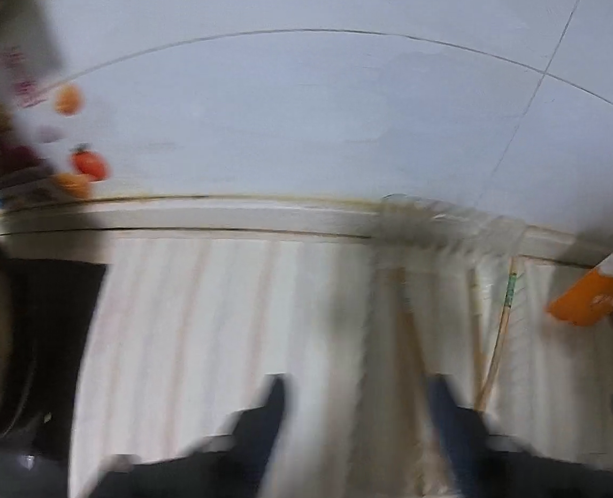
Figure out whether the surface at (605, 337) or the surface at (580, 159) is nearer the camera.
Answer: The surface at (580, 159)
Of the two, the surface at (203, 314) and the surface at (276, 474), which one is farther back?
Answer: The surface at (203, 314)
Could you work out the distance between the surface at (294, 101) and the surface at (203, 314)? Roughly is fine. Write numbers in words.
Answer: Twenty-three centimetres
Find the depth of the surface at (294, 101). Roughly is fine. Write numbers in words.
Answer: Twenty-four centimetres
